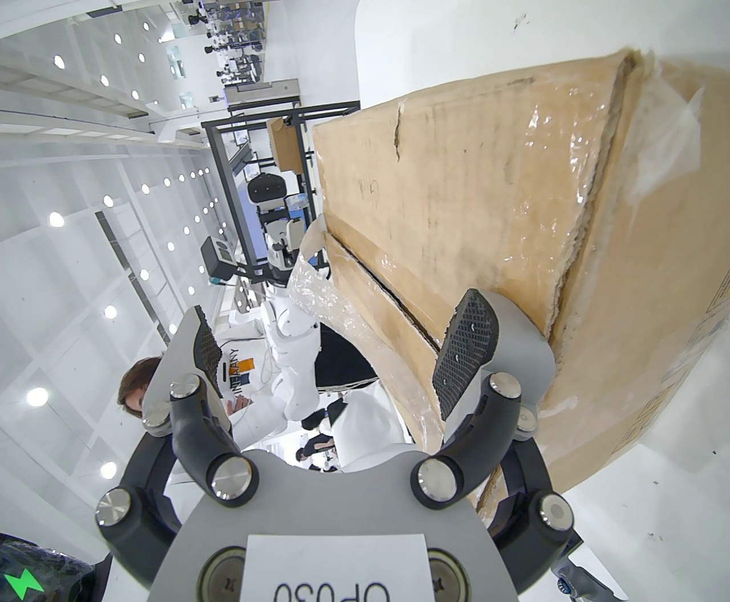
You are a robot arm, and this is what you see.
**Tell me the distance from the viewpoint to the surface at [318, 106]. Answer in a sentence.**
The depth is 1229 millimetres.

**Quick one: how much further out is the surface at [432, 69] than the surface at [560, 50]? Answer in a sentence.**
The surface at [432, 69] is 128 millimetres farther back.

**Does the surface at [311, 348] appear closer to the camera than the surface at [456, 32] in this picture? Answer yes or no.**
No

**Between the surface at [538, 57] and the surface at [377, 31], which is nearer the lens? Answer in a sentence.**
The surface at [538, 57] is in front.

